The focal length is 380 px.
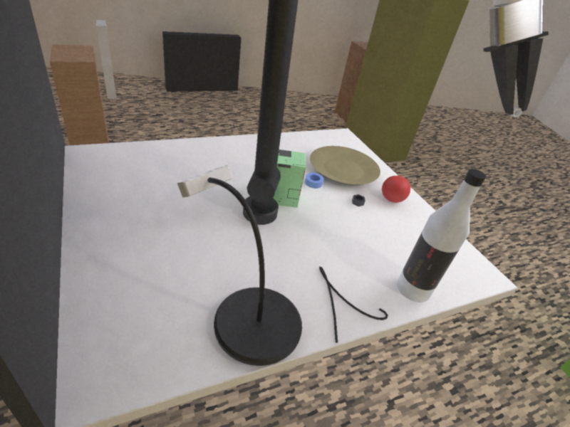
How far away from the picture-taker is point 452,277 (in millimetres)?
868

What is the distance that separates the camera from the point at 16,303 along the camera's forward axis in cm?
43.8

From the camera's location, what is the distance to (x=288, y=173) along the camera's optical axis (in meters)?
0.920

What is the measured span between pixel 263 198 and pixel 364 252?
0.272 meters

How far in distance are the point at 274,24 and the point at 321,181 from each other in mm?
495

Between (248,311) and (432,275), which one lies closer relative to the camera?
(248,311)

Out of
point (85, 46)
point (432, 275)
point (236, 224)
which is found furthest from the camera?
point (85, 46)

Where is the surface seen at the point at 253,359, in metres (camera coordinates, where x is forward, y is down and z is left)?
(0.621, 0.241, 0.053)

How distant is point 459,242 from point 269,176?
411 millimetres

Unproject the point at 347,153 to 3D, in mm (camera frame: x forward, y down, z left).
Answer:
(1232, -198, -205)

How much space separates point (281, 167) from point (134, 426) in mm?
1106

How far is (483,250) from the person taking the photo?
240.8 centimetres

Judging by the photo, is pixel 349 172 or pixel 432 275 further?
pixel 349 172

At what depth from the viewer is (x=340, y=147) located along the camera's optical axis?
1.240 m

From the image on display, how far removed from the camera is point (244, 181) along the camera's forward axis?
104.4 cm

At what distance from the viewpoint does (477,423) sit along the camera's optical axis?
152.5cm

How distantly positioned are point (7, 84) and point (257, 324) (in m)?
0.540

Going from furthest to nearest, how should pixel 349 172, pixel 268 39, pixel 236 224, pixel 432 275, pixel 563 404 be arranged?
1. pixel 563 404
2. pixel 349 172
3. pixel 236 224
4. pixel 432 275
5. pixel 268 39

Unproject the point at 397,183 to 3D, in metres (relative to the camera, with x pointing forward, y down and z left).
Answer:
(1.024, -0.081, -0.307)

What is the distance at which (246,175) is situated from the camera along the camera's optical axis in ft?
3.509

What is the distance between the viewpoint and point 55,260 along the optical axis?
687 millimetres

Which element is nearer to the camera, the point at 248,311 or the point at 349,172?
the point at 248,311

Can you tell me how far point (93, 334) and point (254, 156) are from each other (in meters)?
0.686
